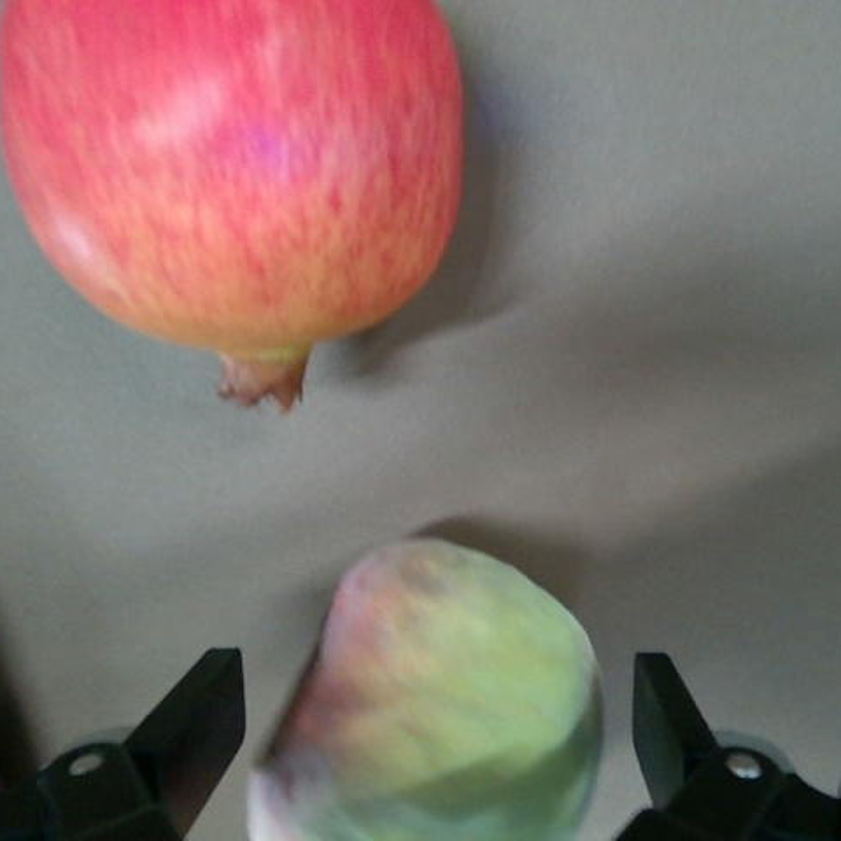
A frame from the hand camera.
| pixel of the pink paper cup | Pink paper cup not visible. |
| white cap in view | No. |
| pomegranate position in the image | <232, 167> |
